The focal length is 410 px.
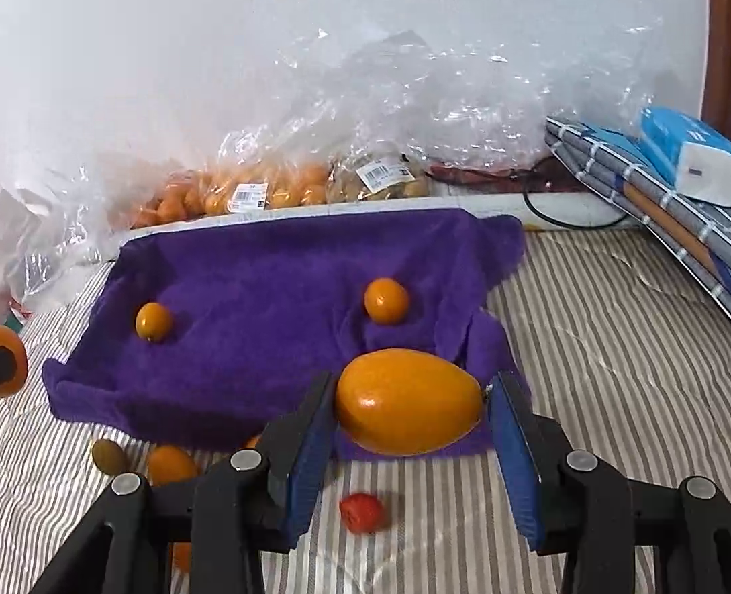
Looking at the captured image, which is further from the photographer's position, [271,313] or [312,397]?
[271,313]

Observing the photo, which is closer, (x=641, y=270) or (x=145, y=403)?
(x=145, y=403)

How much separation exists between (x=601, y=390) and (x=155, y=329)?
0.343 m

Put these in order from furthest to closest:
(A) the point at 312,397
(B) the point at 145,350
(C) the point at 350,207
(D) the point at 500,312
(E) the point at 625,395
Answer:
(C) the point at 350,207, (B) the point at 145,350, (D) the point at 500,312, (E) the point at 625,395, (A) the point at 312,397

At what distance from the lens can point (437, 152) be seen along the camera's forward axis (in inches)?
15.16

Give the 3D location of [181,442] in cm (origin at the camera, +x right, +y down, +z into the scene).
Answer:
(-12.8, 10.0, 25.2)

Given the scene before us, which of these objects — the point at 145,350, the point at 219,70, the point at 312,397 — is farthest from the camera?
the point at 219,70

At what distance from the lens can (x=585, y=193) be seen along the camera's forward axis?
0.348 meters

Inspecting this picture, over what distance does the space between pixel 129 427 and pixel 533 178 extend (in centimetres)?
41.7

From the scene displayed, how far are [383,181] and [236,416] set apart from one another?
10.94 inches

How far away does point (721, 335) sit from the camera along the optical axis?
0.756 feet

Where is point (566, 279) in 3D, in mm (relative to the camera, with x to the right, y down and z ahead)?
(165, -13, 313)

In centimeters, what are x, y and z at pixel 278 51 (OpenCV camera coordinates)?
(-11.6, -29.8, 43.7)

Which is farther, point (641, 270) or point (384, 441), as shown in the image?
point (641, 270)

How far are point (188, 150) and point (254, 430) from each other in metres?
0.446

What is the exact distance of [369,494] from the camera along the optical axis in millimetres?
202

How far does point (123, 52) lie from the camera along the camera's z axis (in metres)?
0.433

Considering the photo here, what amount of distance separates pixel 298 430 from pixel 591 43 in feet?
1.742

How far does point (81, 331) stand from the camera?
0.377m

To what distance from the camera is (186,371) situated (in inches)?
11.91

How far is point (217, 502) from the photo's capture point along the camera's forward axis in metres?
0.068

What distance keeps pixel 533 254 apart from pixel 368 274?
0.483 feet

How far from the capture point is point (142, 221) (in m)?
0.445
